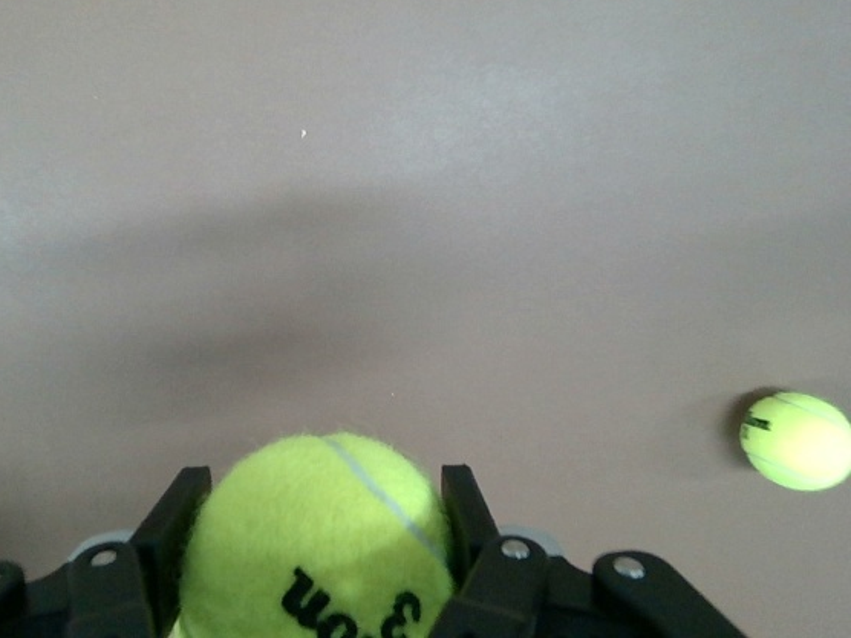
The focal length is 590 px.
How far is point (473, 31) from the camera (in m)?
0.412
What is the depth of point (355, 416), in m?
0.464
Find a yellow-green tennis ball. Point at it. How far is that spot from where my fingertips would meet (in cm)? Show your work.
Where the fingertips would meet: pixel (325, 488), depth ≈ 16.4 cm
Yellow-green tennis ball: pixel (795, 435), depth ≈ 40.7 cm
Forward = object depth − fingertip depth = 40.7 − 16.4 = 24.3 cm
Right of the fingertips ≈ 31.0 cm
Down from the fingertips ≈ 5.3 cm
Total distance = √(forward² + right² + down²) = √(24.3² + 31.0² + 5.3²) = 39.7 cm
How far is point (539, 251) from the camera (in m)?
0.439
